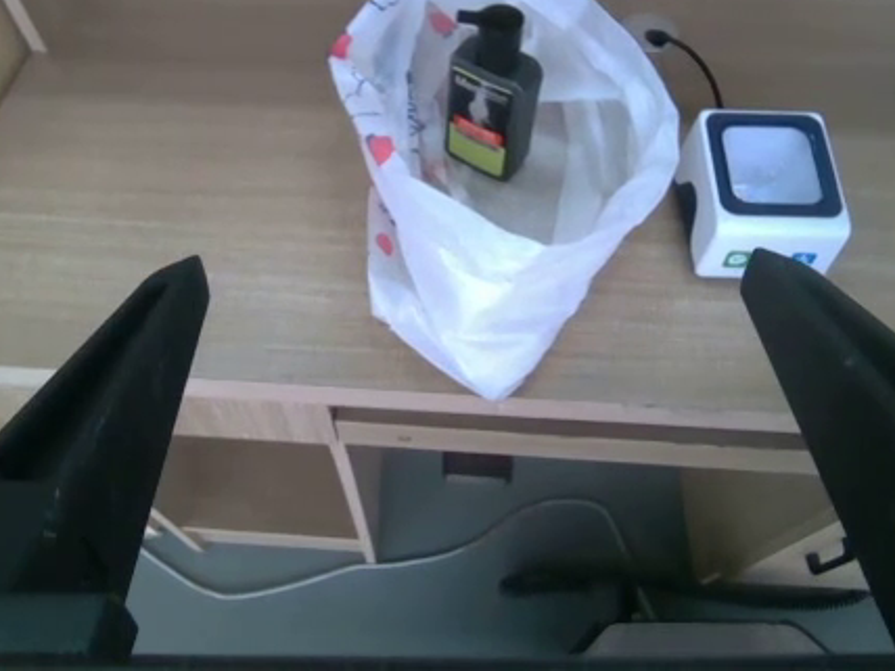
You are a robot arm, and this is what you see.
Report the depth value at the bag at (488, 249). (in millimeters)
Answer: 375 millimeters
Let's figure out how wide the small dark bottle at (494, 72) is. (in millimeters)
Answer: 62 millimeters
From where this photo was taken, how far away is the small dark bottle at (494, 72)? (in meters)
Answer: 0.478 meters
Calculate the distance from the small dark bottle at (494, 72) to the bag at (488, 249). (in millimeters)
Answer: 167 millimeters
